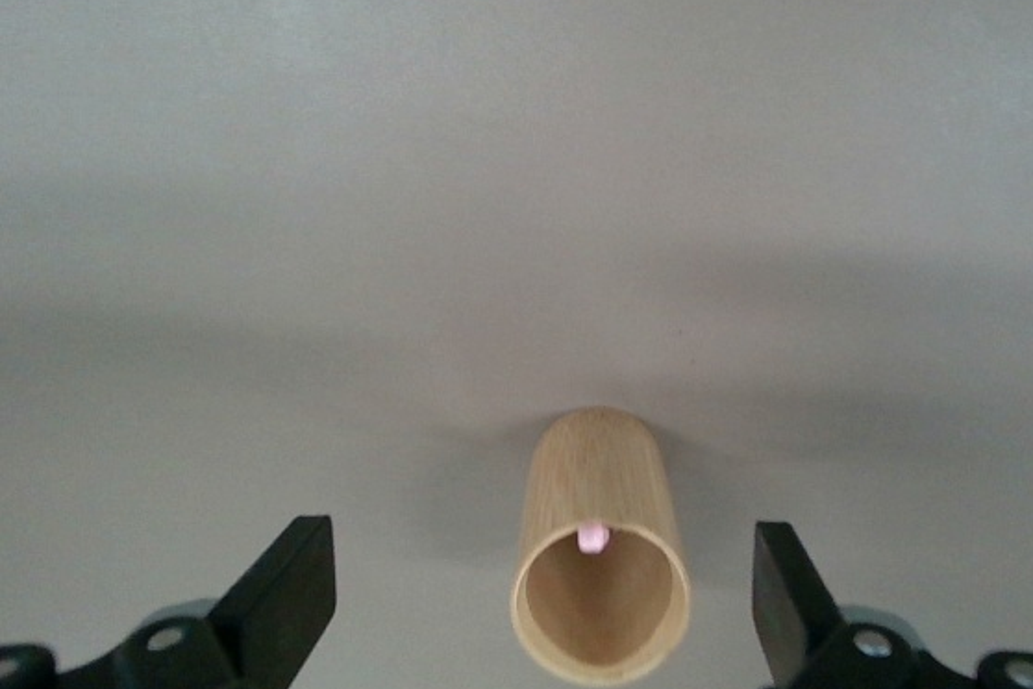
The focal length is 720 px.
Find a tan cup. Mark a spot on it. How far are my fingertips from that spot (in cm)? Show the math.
Where the fingertips would meet: pixel (549, 536), depth: about 16.4 cm
Tan cup: pixel (598, 619), depth: about 35.7 cm
Ahead = object depth - fingertip depth = 35.7 - 16.4 = 19.3 cm
Right of the fingertips: about 1.2 cm
Down from the fingertips: about 11.2 cm
Distance = sqrt(ahead^2 + right^2 + down^2) = sqrt(19.3^2 + 1.2^2 + 11.2^2) = 22.3 cm
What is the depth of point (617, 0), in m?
0.378
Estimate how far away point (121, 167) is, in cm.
40.0
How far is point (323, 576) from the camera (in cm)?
14.7
